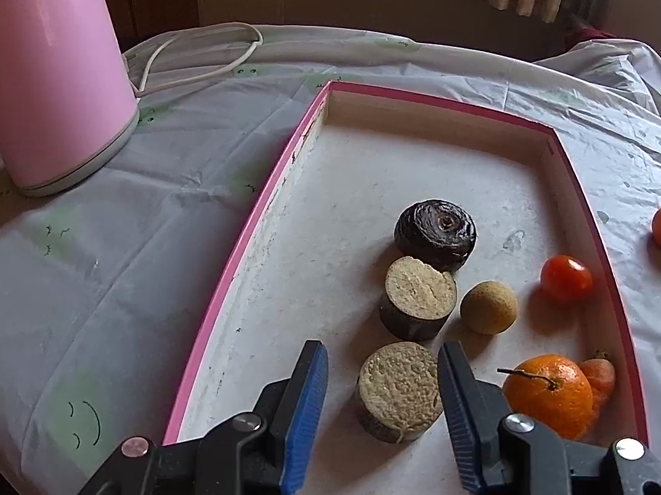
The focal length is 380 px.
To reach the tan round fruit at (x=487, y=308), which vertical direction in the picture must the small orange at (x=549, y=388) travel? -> Up.
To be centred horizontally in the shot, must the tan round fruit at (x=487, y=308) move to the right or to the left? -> Left.
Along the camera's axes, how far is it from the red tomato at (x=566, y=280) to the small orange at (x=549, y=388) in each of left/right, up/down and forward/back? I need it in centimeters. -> 3.2cm left, then 3.6cm down, then 5.3cm back.
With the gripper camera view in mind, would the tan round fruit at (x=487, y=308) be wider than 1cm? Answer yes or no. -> Yes.
